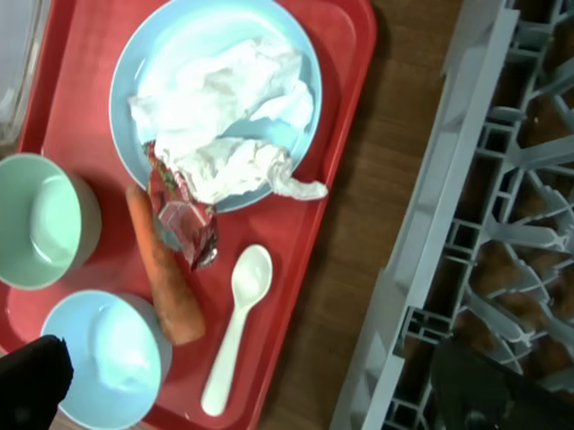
Question: Is a small leftward camera yaw a good way to centre the carrot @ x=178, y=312?
Answer: Yes

Question: To line up the gripper with the carrot, which way, right or left, should the carrot be moved in the camera's view?
Answer: Right

Question: Taking the top-left corner as the origin, which would have the minimum y pixel coordinate, the carrot or the white tissue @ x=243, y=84?
Answer: The white tissue

